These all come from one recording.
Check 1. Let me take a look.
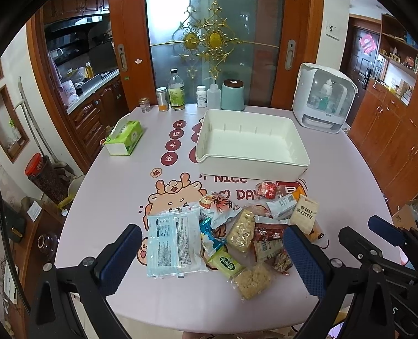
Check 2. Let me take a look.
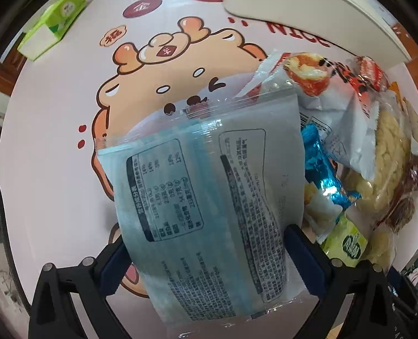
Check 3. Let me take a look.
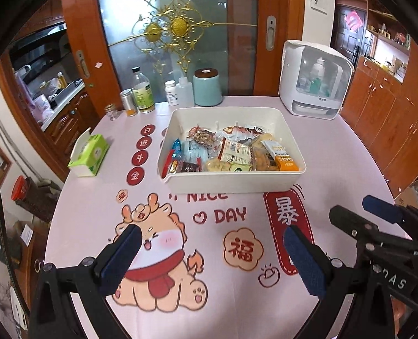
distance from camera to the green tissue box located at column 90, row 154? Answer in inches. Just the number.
16.3

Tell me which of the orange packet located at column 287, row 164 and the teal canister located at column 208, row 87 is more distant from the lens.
teal canister

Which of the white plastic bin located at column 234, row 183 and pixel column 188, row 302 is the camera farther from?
white plastic bin located at column 234, row 183

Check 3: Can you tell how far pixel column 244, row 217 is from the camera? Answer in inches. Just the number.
13.6

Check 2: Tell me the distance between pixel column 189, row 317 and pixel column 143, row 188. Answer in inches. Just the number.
3.5

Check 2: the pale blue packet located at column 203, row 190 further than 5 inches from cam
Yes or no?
No.

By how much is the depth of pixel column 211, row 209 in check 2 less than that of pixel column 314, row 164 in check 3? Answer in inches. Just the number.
13.8

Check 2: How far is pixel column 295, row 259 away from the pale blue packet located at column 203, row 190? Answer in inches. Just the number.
2.6

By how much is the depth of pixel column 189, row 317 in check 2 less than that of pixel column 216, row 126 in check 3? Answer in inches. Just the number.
17.1

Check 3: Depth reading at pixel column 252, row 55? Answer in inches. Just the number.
22.4

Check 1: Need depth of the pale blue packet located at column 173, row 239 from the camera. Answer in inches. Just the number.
12.8

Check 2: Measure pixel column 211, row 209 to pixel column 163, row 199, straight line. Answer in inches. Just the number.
0.9

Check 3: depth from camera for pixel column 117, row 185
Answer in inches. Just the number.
16.4

